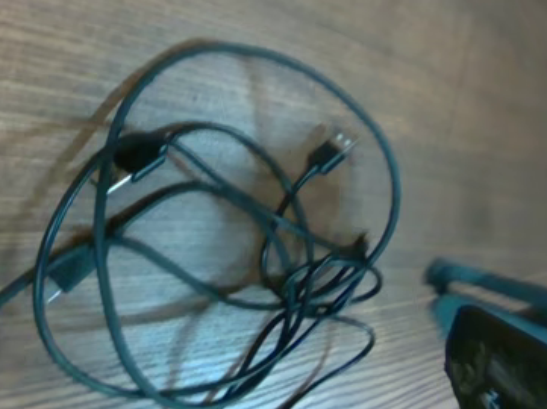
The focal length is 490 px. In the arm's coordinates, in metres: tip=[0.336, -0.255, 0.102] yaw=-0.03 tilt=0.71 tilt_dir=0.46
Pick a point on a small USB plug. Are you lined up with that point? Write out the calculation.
Small USB plug: pixel (328, 156)
Going straight down, the gripper lands at: (32, 206)
Offset right in the picture ≈ 0.167 m
Offset up in the picture ≈ 0.005 m
Picture right, in the arm's axes = (cos(yaw), sin(yaw)) = (cos(-0.03), sin(-0.03)) = (1.000, -0.030)
Picture up, in the arm's axes = (-sin(yaw), cos(yaw)) = (0.030, 1.000)
Move = offset right * picture right + offset up * picture up = 0.167 * (1.000, -0.030) + 0.005 * (0.030, 1.000) = (0.167, 0.000) m
Goal = tip + move = (0.336, -0.255) + (0.167, 0.000) = (0.503, -0.255) m
Length of the move = sqrt(0.167^2 + 0.000^2) = 0.167 m
Lined up (within 0.02 m)? 0.167 >= 0.02, so no
